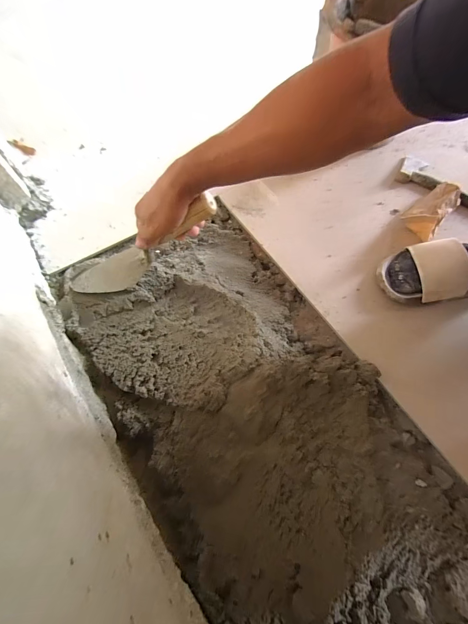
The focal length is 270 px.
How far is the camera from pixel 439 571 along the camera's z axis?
1.147 feet

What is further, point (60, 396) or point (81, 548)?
point (60, 396)

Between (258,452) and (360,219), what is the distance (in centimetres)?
48.6

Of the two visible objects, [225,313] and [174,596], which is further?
[225,313]

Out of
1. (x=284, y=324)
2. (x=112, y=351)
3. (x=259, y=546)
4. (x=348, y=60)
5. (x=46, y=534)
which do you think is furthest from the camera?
(x=284, y=324)

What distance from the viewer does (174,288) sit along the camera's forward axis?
1.576 ft

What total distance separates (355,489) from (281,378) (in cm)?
16.7

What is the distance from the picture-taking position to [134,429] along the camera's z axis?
378 millimetres

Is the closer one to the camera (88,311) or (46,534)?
(46,534)

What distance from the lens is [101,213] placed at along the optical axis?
545mm

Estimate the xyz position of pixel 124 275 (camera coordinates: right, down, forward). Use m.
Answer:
(-0.177, -0.059, 0.429)

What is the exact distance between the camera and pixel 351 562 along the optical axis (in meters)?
0.307

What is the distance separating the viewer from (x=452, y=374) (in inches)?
16.93

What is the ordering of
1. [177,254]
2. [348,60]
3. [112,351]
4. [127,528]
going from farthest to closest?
[177,254], [112,351], [127,528], [348,60]

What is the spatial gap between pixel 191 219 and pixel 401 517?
503 millimetres

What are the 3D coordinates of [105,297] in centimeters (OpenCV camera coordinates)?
(-22.5, -2.5, 46.5)

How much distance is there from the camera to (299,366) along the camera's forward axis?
0.408m

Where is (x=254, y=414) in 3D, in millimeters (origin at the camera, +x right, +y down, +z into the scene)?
(28, 141, 367)

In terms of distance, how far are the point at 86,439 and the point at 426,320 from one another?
0.530 m

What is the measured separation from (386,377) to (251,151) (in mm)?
390

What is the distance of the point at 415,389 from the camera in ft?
1.386

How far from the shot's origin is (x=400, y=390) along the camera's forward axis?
422 mm

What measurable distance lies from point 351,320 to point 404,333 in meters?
0.091
